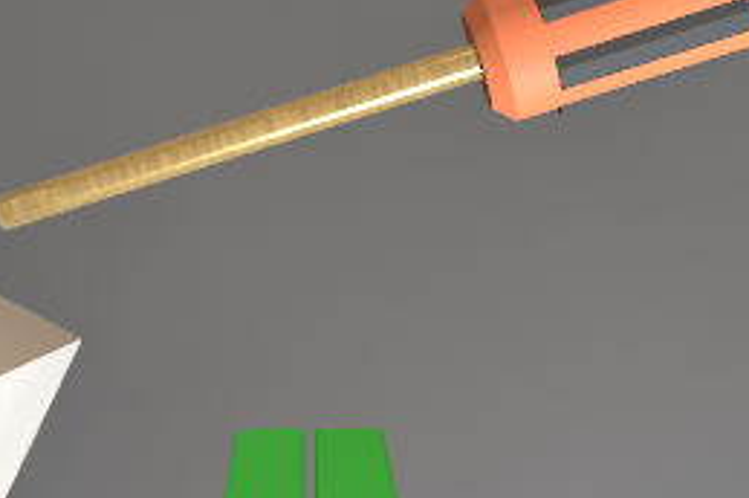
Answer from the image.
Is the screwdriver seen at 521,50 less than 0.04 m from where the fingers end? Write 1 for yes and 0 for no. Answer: 0
